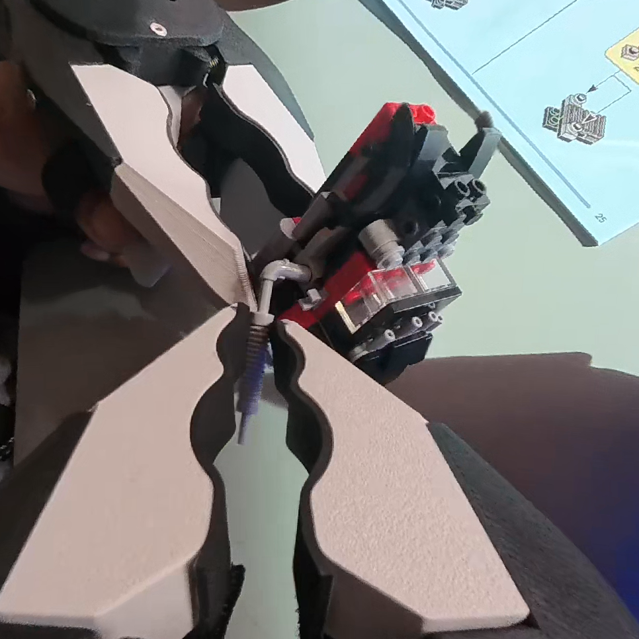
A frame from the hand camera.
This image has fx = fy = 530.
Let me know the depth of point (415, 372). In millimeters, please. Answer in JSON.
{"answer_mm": 221}
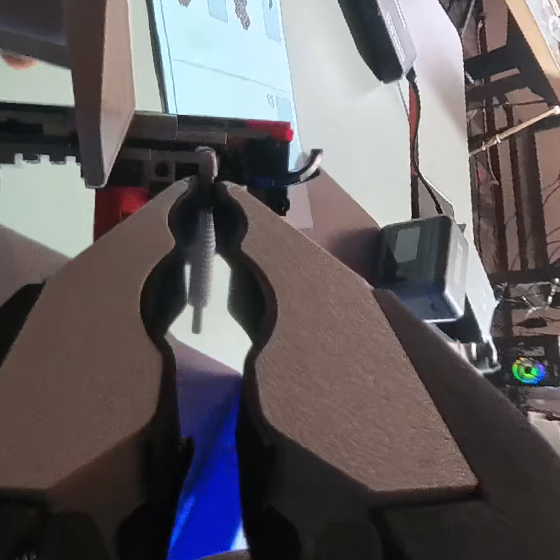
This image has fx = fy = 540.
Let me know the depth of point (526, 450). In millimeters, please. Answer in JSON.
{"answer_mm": 77}
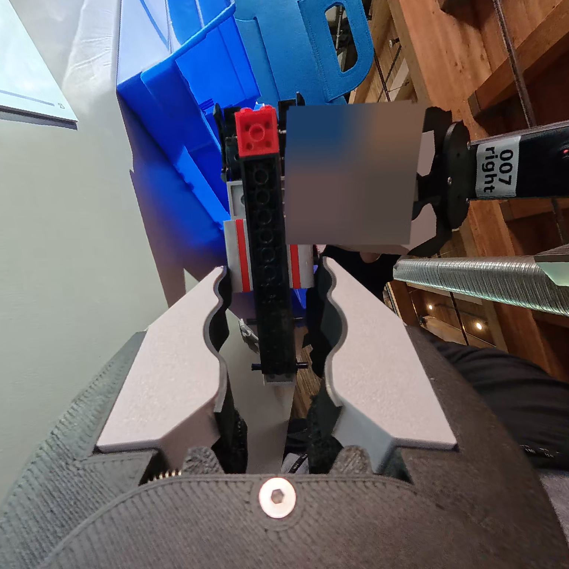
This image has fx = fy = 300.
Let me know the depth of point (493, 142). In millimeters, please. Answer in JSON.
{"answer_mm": 222}
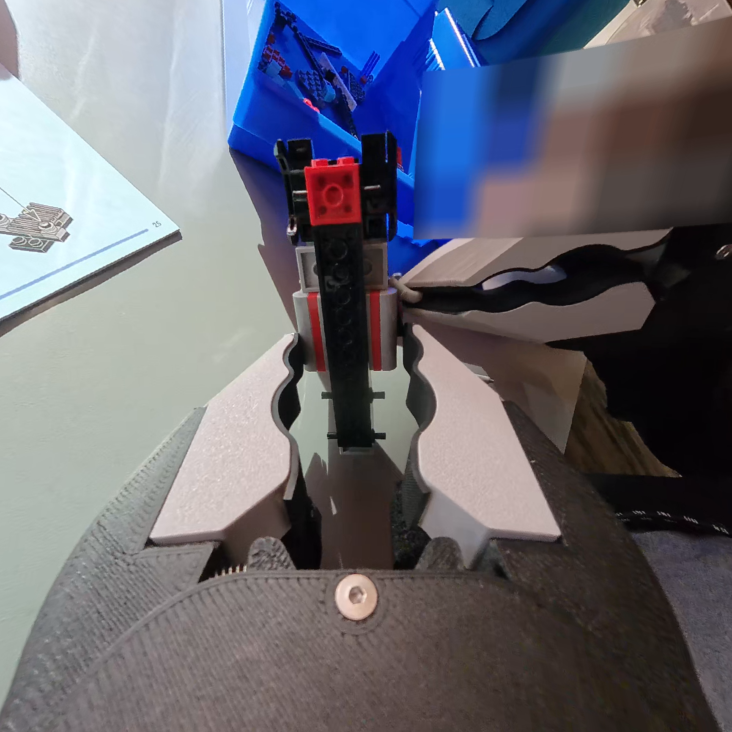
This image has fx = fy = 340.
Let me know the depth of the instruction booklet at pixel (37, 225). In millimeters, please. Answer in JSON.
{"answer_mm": 124}
